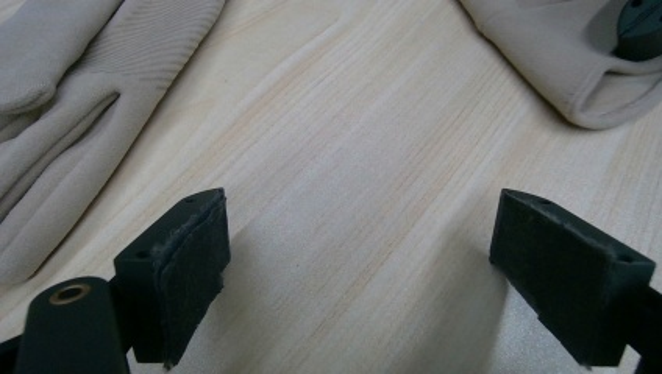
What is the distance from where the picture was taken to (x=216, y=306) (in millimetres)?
100

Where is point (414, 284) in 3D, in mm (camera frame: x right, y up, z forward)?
(25, -30, 103)

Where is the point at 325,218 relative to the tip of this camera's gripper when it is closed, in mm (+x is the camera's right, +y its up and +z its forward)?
(-11, -3, -1)

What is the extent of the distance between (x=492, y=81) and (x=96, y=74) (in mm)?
156

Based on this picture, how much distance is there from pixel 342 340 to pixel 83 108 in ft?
0.381

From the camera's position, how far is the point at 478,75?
0.466 feet

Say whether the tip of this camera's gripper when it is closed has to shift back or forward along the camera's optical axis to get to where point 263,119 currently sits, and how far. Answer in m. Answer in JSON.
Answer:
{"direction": "forward", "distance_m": 0.018}

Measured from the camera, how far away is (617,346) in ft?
0.200

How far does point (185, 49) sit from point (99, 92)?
38mm

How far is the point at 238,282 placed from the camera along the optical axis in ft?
0.340

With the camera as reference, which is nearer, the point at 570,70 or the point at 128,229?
the point at 128,229

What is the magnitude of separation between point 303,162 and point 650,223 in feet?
0.387

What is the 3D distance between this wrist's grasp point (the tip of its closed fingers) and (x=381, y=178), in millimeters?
15

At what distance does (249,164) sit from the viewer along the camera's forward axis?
0.123m

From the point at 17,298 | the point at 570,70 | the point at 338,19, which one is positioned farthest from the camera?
the point at 338,19

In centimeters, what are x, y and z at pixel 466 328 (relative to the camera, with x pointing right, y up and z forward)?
(3.9, -4.1, 9.7)

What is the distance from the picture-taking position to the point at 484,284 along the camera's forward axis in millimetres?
103

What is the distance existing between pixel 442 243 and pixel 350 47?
9.4cm

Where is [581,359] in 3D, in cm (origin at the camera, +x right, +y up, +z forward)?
(4.8, -3.3, 6.4)

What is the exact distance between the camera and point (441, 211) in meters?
0.114

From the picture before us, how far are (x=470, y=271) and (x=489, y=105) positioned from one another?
0.069 meters

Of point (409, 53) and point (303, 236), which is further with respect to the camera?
point (409, 53)

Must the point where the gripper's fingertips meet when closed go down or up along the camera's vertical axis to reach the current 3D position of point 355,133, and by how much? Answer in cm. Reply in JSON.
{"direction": "up", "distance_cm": 2.8}

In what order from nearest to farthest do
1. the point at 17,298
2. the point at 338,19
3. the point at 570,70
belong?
the point at 17,298 < the point at 570,70 < the point at 338,19

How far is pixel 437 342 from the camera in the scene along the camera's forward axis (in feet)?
0.314

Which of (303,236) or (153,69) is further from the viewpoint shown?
(153,69)

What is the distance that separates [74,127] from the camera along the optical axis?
11.5 centimetres
